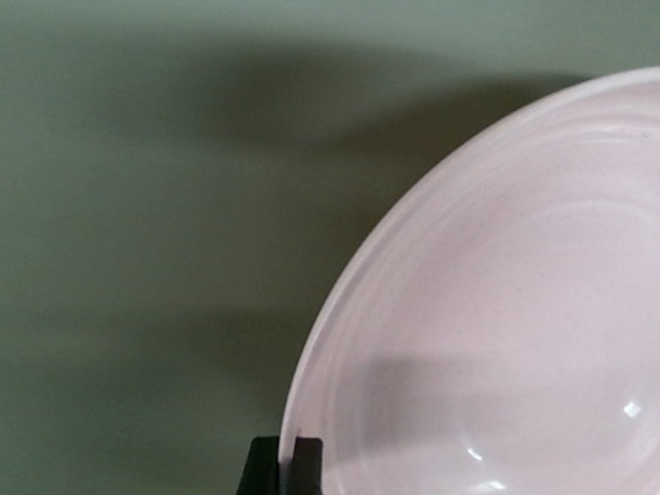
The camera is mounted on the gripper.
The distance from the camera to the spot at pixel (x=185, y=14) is 19.1 centimetres.
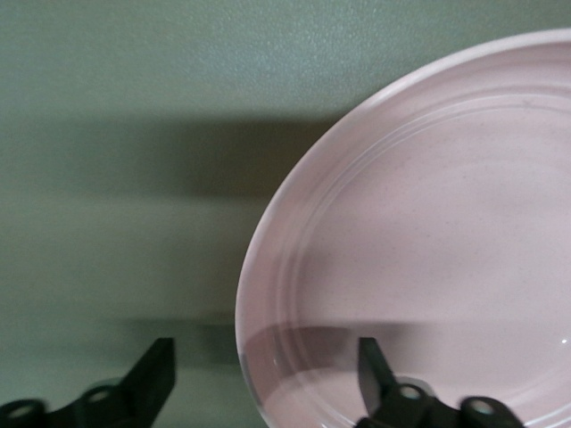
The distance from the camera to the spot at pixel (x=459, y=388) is 15.8 centimetres.
